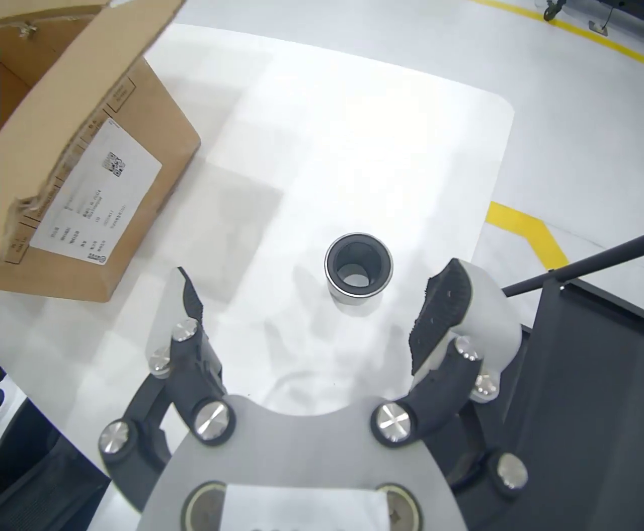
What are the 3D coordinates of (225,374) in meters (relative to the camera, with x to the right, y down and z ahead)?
(-0.090, 0.119, 0.235)

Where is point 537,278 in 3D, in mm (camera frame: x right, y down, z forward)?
(448, 48, 457)

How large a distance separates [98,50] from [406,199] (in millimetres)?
273

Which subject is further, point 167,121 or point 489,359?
point 167,121

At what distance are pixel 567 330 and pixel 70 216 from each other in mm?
717

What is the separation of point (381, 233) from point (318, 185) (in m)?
0.093

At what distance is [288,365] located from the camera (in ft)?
0.759

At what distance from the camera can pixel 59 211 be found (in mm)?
191

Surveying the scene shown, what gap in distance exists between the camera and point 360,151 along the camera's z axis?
0.949 ft

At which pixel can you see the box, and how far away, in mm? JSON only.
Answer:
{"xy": [90, 165], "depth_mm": 203}

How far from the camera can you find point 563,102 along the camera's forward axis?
1070 mm

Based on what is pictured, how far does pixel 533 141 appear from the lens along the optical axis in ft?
3.339

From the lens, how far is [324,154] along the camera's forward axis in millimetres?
293

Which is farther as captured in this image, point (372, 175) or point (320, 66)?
point (320, 66)

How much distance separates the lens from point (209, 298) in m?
0.258

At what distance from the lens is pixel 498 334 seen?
73mm

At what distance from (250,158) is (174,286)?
0.810 feet

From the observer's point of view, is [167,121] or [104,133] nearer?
[104,133]
